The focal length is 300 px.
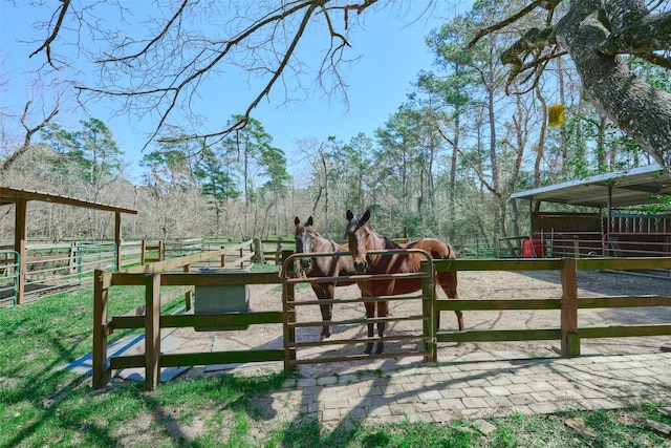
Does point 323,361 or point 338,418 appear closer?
point 338,418

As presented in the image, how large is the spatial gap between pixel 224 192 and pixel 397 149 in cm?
2116

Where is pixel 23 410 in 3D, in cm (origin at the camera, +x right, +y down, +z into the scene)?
(-271, 162, 258)

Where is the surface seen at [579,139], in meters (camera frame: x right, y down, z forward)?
(5.63, -1.96, 6.84)

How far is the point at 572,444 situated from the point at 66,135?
40135 millimetres

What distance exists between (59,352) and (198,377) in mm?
2585

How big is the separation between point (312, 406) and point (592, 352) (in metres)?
3.44

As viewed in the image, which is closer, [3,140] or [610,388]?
[610,388]

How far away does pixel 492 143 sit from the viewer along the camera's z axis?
19188 mm

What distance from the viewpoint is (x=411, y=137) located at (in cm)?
2888

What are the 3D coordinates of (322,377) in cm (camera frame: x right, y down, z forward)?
(-13, 152, 294)

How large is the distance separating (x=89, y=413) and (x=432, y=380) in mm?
2906

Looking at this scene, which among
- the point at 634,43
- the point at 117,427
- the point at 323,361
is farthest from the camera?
the point at 323,361

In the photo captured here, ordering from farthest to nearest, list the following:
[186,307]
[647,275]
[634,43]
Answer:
[647,275] > [186,307] > [634,43]

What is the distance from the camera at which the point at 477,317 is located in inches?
209

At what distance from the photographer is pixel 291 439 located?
2.09m

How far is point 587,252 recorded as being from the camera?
12.2 metres

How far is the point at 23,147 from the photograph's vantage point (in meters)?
13.3

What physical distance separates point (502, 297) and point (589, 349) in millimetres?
3406

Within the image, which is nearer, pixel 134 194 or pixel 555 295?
pixel 555 295

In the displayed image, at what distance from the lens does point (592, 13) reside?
2459 mm

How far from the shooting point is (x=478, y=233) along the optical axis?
83.0ft

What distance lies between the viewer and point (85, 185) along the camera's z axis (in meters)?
30.0
